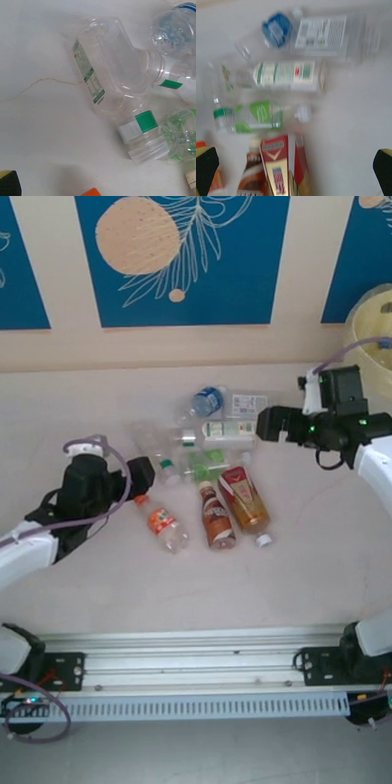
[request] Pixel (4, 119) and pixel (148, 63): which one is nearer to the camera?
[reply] pixel (4, 119)
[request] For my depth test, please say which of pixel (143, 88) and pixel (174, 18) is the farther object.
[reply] pixel (174, 18)
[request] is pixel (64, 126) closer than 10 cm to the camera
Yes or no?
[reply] no
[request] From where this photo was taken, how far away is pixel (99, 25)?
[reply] roughly 24.4 cm
